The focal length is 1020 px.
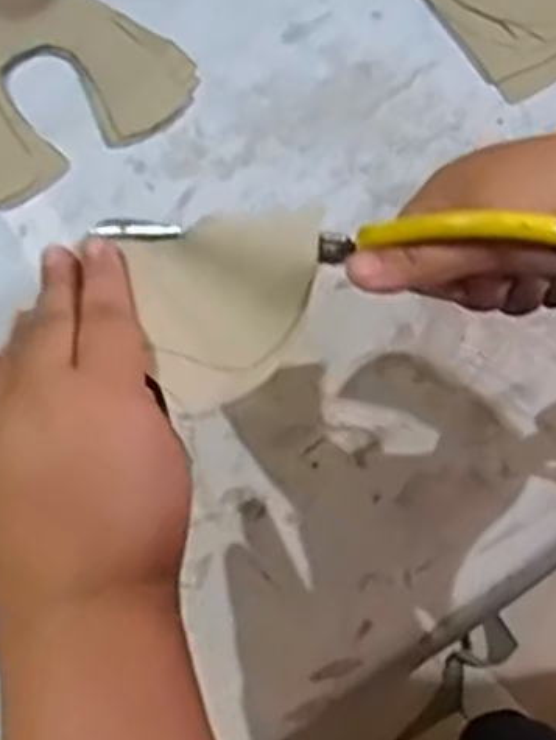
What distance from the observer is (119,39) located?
73.5 cm

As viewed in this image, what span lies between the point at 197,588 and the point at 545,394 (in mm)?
233

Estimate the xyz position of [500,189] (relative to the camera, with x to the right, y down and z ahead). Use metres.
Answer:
(0.090, -0.073, 0.399)

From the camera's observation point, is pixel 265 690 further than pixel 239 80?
No

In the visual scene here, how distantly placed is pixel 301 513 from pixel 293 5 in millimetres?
376

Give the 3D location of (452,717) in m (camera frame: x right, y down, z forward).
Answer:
(0.216, 0.422, 1.273)

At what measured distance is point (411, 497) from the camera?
1.957 feet

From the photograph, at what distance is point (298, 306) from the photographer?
0.429 m

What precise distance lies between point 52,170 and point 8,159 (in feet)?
0.101

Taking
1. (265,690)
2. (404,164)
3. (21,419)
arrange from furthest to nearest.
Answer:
(404,164), (265,690), (21,419)

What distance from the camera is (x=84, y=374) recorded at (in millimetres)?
382

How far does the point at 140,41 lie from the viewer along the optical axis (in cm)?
73.3

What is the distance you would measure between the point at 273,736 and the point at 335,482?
13.9cm

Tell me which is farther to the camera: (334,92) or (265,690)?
(334,92)

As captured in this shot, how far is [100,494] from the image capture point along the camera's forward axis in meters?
0.373

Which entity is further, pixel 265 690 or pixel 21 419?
pixel 265 690

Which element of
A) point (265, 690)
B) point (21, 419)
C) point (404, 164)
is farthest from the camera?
point (404, 164)

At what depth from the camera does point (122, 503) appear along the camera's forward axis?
1.234 feet

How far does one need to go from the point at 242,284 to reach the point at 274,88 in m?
0.324

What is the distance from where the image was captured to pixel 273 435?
0.620m

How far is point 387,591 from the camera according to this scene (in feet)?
1.904

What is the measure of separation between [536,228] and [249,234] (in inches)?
4.99

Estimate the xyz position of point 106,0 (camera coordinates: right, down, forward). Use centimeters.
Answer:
(-12.5, -27.2, 74.7)
